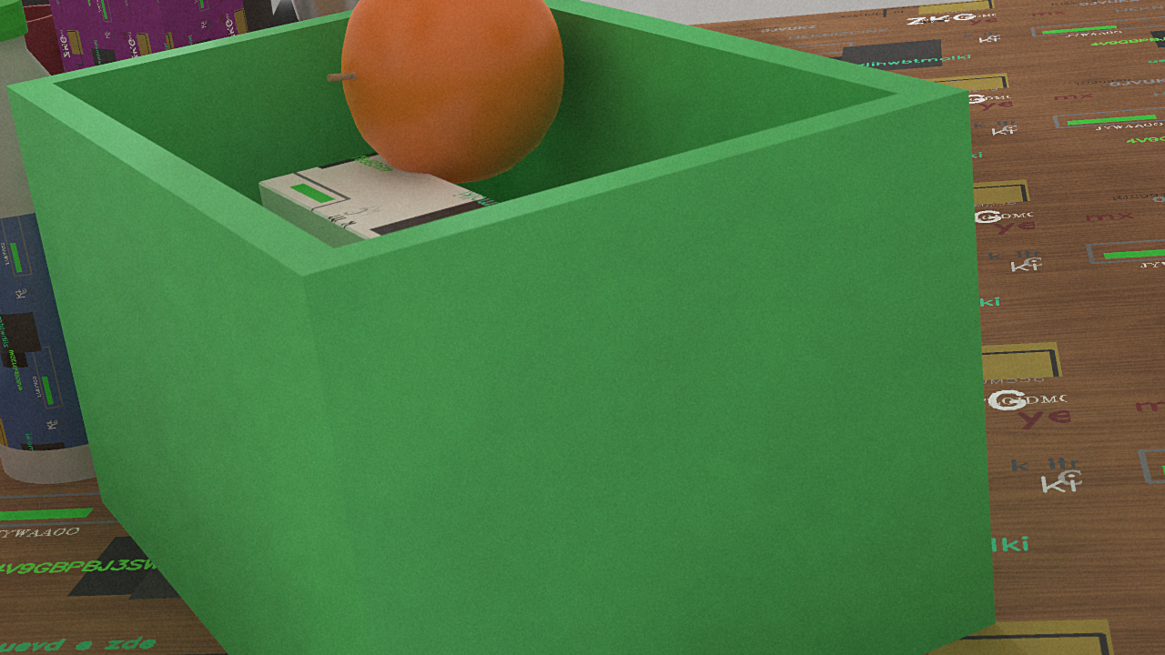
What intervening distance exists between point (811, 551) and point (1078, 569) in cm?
11.8

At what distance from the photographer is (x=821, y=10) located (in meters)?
4.10

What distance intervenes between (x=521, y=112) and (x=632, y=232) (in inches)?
7.29

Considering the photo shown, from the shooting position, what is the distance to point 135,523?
0.71m

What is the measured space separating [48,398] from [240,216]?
0.983 ft

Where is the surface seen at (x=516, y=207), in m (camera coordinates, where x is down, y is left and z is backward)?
(-0.030, 0.017, -0.482)

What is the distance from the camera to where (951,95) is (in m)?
0.53

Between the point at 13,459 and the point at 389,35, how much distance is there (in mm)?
263

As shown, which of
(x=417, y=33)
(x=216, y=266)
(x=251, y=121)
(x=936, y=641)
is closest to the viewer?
(x=216, y=266)

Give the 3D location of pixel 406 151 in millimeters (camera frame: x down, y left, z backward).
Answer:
(-62, 62, -673)

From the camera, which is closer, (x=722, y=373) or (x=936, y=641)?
(x=722, y=373)

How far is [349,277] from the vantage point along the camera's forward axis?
1.499 ft

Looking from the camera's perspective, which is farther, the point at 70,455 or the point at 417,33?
the point at 70,455

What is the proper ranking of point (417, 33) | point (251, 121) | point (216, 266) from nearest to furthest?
point (216, 266)
point (417, 33)
point (251, 121)

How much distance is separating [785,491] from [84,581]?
290mm

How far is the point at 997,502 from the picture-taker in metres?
0.67

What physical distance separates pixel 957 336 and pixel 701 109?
0.13m

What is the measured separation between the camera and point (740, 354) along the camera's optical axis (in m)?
0.52

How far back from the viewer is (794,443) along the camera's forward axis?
537 mm

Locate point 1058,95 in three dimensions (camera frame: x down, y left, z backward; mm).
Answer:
(-139, -285, -1149)

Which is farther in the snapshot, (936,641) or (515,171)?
(515,171)

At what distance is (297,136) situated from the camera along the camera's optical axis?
0.75 metres

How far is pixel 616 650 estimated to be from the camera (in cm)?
52.5
